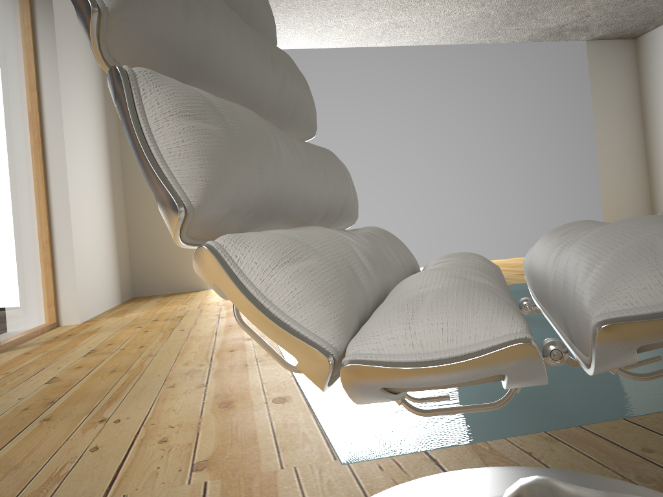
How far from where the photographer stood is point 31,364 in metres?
2.29

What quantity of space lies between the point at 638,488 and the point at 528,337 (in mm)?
508

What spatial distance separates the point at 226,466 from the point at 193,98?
0.78 metres

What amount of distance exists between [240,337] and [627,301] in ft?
7.43

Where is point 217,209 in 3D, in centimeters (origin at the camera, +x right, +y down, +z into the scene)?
(-8, -2, 43)

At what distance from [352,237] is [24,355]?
2.46 meters

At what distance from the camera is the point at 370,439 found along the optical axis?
1080mm

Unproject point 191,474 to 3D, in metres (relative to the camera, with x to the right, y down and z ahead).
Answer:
(-0.24, 0.42, 0.99)

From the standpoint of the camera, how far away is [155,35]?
472 millimetres

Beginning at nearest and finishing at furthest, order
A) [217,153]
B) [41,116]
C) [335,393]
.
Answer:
[217,153] < [335,393] < [41,116]

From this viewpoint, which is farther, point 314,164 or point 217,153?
point 314,164

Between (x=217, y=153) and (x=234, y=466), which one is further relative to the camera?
(x=234, y=466)

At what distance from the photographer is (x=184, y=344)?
7.97ft

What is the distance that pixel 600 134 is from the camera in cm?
672

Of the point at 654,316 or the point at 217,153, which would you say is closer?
the point at 654,316

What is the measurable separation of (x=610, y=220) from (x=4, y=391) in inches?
257

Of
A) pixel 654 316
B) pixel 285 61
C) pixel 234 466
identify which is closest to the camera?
pixel 654 316

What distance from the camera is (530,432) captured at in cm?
104

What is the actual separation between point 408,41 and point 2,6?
161 inches

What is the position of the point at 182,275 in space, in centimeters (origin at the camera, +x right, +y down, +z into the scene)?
(-151, 45, 581)

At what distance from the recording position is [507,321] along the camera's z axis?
1.16 ft

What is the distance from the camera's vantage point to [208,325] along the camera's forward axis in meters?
3.00

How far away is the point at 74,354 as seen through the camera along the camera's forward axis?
242 centimetres
